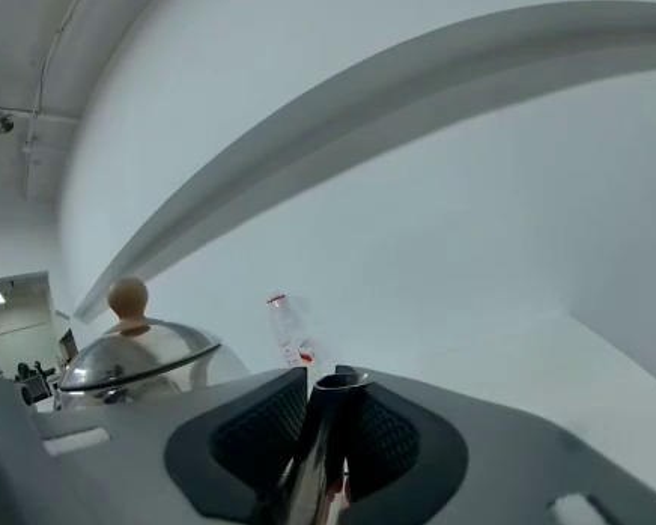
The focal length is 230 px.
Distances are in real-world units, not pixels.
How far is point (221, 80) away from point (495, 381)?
43.32 inches

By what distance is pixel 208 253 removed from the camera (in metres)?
0.800

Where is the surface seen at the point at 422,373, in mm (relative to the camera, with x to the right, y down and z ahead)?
(255, 303, 557)

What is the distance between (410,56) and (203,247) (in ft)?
2.861

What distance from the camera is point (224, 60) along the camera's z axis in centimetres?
47.9

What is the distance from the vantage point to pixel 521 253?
43.2 centimetres

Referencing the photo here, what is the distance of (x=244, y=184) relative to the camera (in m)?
0.690

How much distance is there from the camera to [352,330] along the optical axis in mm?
622

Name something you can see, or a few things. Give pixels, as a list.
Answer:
- shiny metal spout (324,403)

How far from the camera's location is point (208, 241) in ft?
2.594

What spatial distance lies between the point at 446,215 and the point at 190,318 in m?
1.047

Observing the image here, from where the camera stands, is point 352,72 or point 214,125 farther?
point 214,125

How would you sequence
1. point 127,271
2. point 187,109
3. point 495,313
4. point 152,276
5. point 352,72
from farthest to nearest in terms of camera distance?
point 127,271 → point 152,276 → point 187,109 → point 495,313 → point 352,72

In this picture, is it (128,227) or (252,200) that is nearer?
(252,200)

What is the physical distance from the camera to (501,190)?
43.0 cm

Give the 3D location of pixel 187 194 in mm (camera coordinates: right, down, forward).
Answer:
(-461, -221, 658)

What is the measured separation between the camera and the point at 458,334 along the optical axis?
51.5 cm

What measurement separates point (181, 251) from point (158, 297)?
0.359 metres
